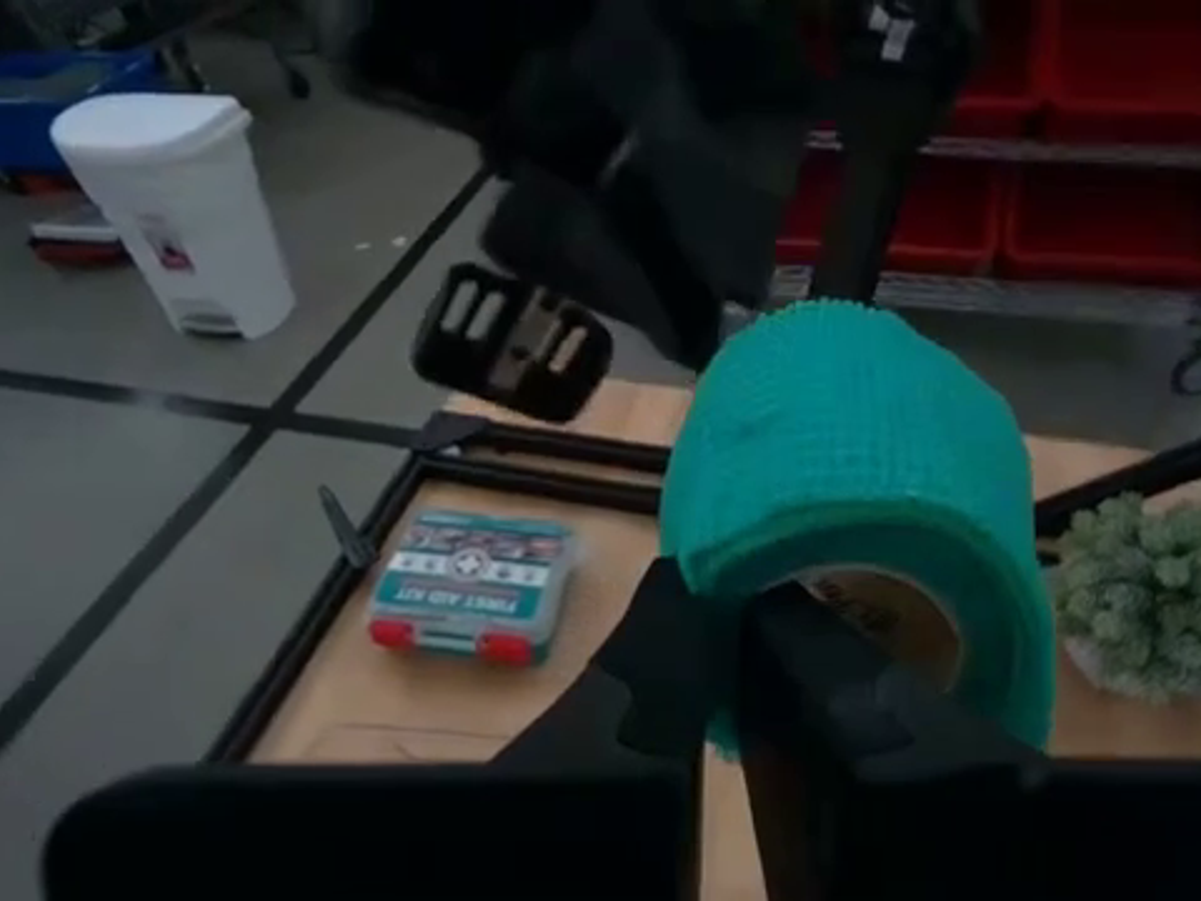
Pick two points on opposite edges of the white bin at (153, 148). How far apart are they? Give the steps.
Actual span ≈ 61.8 cm
Edge pixels: (143, 96), (201, 332)
Apparent span = √((201 - 143)² + (332 - 96)²) = 243 px
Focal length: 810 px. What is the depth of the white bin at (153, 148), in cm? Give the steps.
Distance = focal length · actual span / apparent span = 810 · 61.8 / 243 = 206.0 cm
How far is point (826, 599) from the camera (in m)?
0.096
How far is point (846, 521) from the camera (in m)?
0.090
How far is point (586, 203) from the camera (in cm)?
20.6
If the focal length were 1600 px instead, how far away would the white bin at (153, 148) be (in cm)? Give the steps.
Distance = focal length · actual span / apparent span = 1600 · 61.8 / 243 = 406.9 cm
